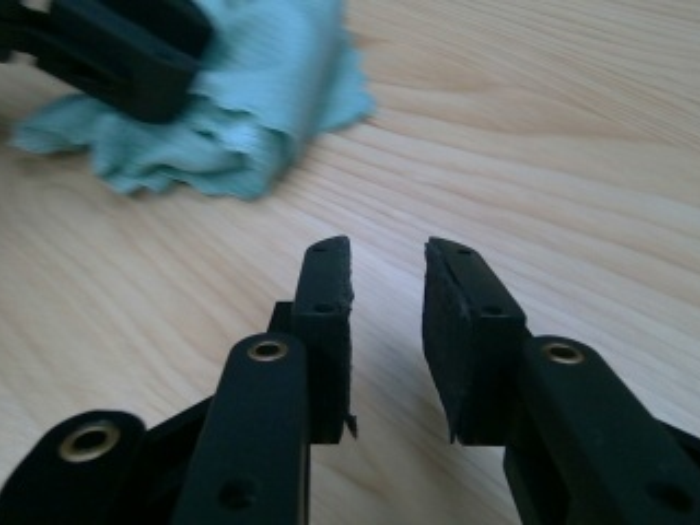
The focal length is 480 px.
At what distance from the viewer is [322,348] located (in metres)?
0.076

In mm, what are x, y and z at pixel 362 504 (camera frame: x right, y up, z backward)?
(3, -53, -104)

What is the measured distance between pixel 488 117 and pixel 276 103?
72 mm

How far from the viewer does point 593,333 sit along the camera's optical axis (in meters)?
0.119

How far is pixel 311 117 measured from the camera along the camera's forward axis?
0.164m

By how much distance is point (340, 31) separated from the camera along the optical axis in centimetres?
18.0

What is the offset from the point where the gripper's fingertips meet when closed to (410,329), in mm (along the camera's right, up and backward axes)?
(7, -11, -13)

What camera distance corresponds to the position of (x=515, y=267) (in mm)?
131

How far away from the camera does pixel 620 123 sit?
0.509 ft

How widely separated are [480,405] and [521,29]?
16.8cm

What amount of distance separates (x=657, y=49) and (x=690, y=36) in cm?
1.5

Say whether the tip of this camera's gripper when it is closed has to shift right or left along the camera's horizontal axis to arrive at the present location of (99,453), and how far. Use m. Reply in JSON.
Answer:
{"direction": "left", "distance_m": 0.039}

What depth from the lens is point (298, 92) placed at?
156mm

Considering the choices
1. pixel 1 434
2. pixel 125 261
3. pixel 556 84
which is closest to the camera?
pixel 1 434

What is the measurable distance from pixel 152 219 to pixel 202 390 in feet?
0.206

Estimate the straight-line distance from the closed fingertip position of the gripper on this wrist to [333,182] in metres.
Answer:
0.055

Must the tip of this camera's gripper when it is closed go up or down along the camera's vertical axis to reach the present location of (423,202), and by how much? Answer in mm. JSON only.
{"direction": "up", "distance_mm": 25}

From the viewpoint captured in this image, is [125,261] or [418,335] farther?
[125,261]

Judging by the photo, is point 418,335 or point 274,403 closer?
point 274,403

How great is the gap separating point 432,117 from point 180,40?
88mm

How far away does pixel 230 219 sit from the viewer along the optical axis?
0.151 m

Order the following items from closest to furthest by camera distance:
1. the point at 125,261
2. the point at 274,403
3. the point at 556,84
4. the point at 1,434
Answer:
the point at 274,403 < the point at 1,434 < the point at 125,261 < the point at 556,84

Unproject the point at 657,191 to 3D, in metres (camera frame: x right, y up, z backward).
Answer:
(0.091, 0.021, -0.140)

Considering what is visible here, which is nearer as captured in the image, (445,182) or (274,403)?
(274,403)

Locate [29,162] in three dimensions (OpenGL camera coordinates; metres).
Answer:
(-0.119, 0.037, -0.176)

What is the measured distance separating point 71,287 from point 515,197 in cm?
13.7

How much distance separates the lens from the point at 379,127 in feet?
0.542
